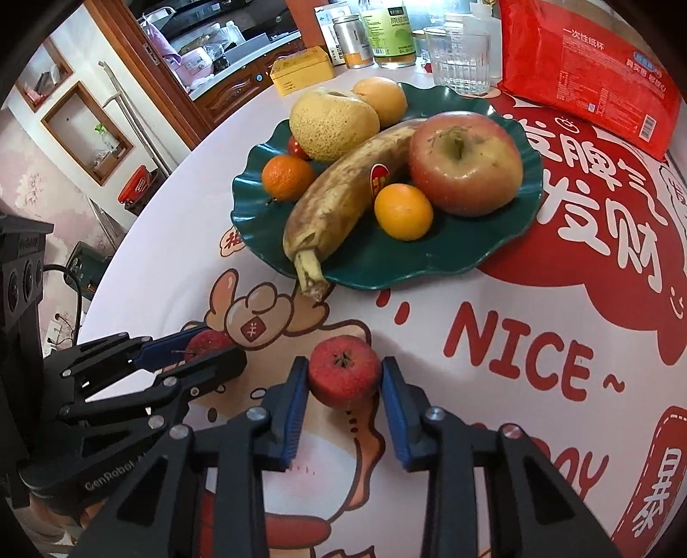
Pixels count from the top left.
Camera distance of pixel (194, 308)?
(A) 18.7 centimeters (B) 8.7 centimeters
(A)
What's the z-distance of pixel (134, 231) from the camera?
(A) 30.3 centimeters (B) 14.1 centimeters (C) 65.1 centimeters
(A)
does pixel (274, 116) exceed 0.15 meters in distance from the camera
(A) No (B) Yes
(B)
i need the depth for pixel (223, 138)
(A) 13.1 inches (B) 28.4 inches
(A)
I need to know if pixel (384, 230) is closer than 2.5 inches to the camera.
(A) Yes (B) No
(B)
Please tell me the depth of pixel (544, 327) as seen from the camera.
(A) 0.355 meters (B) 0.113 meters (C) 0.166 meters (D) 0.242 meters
(B)
